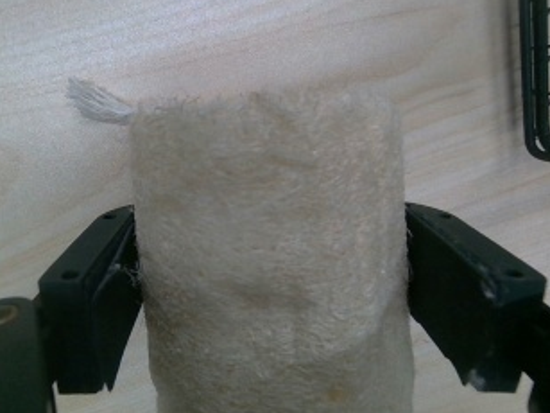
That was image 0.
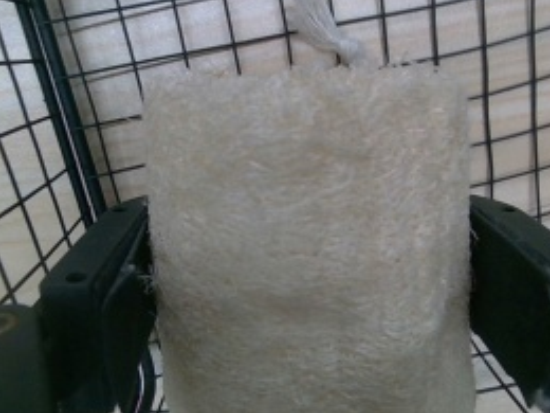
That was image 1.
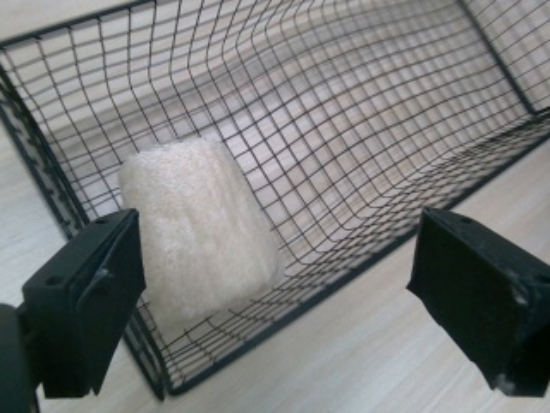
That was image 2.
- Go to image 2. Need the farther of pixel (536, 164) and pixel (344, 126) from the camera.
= pixel (536, 164)
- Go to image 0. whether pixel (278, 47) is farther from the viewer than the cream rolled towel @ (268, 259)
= yes
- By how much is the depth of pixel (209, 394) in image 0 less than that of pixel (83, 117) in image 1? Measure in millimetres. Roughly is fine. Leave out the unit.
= 43
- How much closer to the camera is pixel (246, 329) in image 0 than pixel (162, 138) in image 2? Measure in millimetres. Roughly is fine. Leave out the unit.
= 148
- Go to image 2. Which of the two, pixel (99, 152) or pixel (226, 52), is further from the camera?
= pixel (226, 52)
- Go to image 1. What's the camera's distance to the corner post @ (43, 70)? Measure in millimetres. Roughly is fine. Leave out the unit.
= 110
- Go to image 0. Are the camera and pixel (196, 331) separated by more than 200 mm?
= no
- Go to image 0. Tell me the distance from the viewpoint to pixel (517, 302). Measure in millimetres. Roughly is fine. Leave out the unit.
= 69
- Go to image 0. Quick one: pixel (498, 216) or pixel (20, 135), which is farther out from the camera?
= pixel (498, 216)
